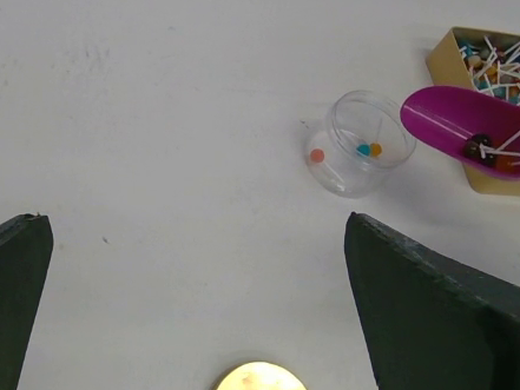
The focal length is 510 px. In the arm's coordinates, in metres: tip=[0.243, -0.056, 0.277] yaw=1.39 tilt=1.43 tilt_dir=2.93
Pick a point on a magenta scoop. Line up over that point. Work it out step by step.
Magenta scoop: at (448, 113)
Where the gripper would land: (126, 375)
Gap right in the picture: about 0.244 m
Gap up in the picture: about 0.195 m
Picture right, in the arm's axes = (cos(yaw), sin(yaw)) = (cos(1.39), sin(1.39)) = (0.180, 0.984)
Picture up, in the arm's axes = (-sin(yaw), cos(yaw)) = (-0.984, 0.180)
Move = gap right * picture right + gap up * picture up = 0.244 * (0.180, 0.984) + 0.195 * (-0.984, 0.180) = (-0.148, 0.275) m
Target = tip + move = (0.243, -0.056) + (-0.148, 0.275) = (0.095, 0.219) m
Distance to move = sqrt((-0.148)^2 + 0.275^2) = 0.312 m
Already lined up (within 0.02 m)? 0.312 >= 0.02, so no
